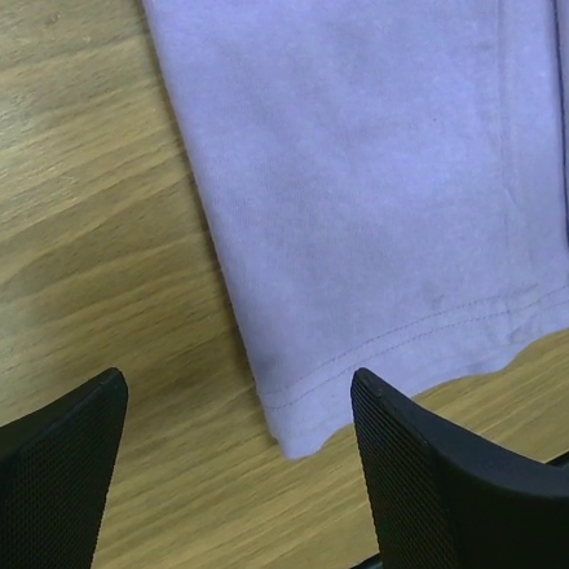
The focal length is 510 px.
How much lateral travel brings the tool tip in line with the cloth at (375,141), in mm?
Right 46 millimeters

How far does the hand need to go straight ahead to be even with the cloth at (375,141), in mm?
70 millimeters

